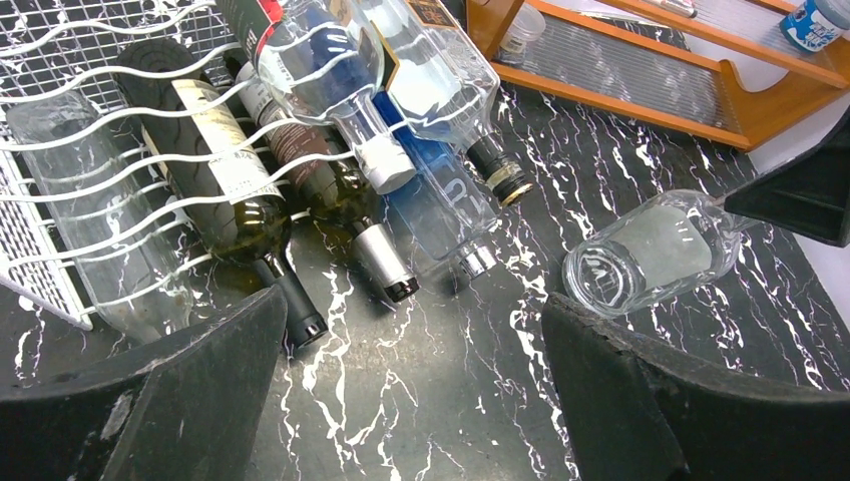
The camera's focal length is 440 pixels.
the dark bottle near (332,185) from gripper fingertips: 25.3 centimeters
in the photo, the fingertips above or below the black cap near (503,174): below
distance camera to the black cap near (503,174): 32.5 centimeters
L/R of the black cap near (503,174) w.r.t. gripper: right
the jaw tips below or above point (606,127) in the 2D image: below
